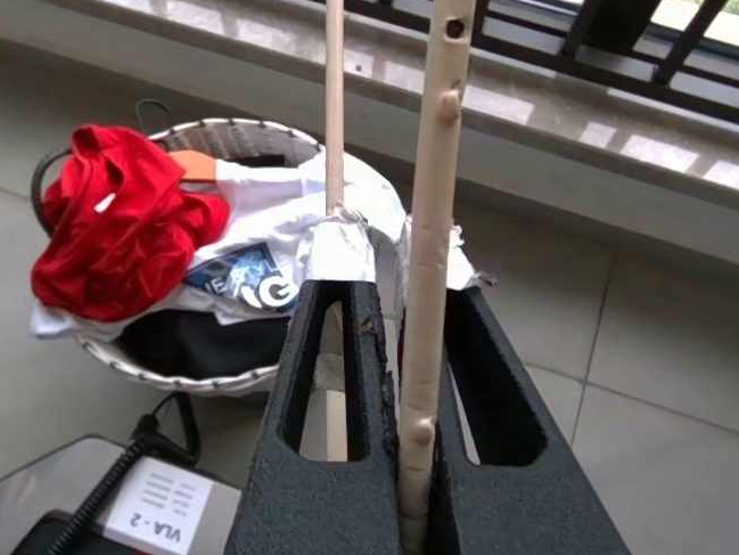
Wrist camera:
camera distance: the spot at pixel x=596, y=149 less than the spot at pixel x=83, y=88? Reply YES or NO.
YES
Looking at this photo, what's the depth of the spot at pixel x=519, y=71? (Unit: cm) Tell me briefly.
Somewhere near 104.0cm.
I want to know how far the spot at pixel x=26, y=105 is from the spot at pixel x=29, y=70. (Unit: cm) Tell me briefly.
Looks like 7.5cm.
What's the distance from my viewpoint to the spot at pixel x=26, y=105? (Unit: cm) Tell me briefly.
About 130.1cm from the camera.
what depth is the spot at pixel x=368, y=78 at
(Unit: cm) Tell me briefly.
I'd estimate 103.3cm.
What's the camera's distance to the spot at pixel x=29, y=70? (Unit: cm) Tell me briefly.
The depth is 132.2cm.
So how far away from us is the spot at pixel x=18, y=292 in this picture? (Unit: cm) Tell me briefly.
About 118.6cm from the camera.
The spot at pixel x=519, y=71 to the spot at pixel x=368, y=78, how far? (Unit: cm) Tell me briefly.
Estimated: 21.1cm.
